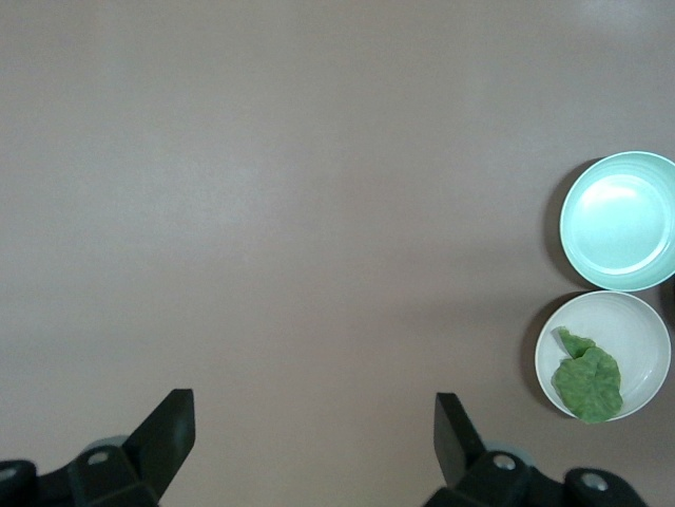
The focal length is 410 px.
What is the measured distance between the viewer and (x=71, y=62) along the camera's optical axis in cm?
57.8

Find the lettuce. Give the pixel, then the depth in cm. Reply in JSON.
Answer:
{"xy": [587, 386], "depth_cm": 60.6}

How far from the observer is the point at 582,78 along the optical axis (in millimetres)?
577

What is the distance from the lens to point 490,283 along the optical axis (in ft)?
1.99

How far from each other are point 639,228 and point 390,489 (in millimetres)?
544

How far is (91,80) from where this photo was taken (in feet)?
1.90

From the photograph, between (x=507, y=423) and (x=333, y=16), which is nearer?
(x=333, y=16)

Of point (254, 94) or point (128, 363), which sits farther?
point (128, 363)

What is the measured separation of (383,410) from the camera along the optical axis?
0.63 metres

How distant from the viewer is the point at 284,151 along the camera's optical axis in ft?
1.93

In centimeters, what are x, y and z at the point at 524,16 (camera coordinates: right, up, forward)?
(25.8, 33.9, 56.9)

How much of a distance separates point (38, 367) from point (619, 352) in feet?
2.91

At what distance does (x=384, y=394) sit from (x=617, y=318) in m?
0.37

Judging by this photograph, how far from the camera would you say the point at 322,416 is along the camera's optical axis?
630 millimetres

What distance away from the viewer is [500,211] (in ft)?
1.96

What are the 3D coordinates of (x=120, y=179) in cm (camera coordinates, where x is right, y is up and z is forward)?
(-32.2, 11.6, 59.4)

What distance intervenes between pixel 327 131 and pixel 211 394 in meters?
0.43
